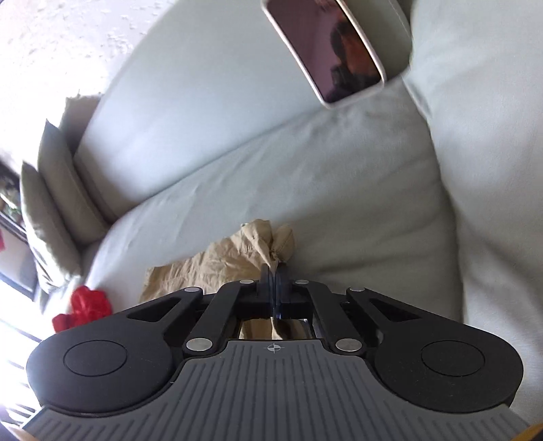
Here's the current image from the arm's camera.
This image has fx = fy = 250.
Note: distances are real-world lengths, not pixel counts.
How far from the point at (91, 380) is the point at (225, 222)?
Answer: 21.5 centimeters.
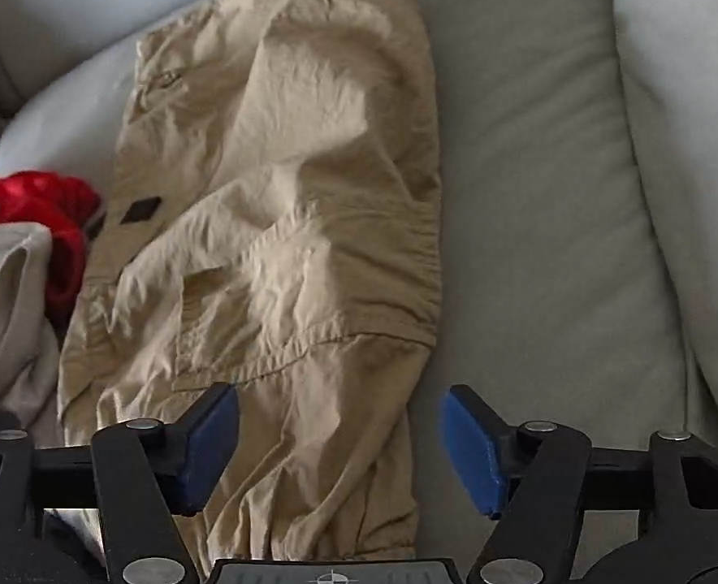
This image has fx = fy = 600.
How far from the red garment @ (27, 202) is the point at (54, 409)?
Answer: 21.8 centimeters.
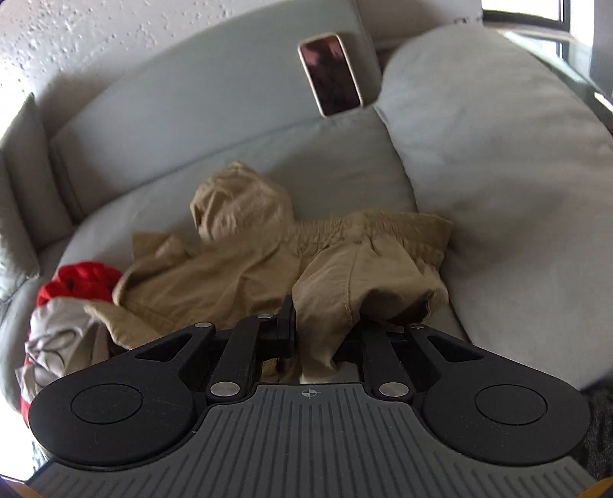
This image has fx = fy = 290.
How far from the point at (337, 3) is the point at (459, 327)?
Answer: 50.2 centimeters.
